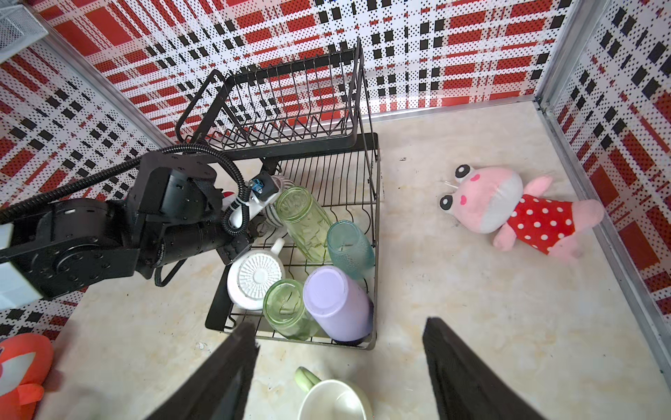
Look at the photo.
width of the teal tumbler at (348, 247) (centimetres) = 6.7
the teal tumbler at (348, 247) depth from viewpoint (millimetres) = 354
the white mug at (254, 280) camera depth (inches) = 15.3
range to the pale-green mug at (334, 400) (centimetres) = 33.3
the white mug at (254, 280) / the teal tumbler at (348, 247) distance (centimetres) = 16.8
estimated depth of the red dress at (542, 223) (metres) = 0.360
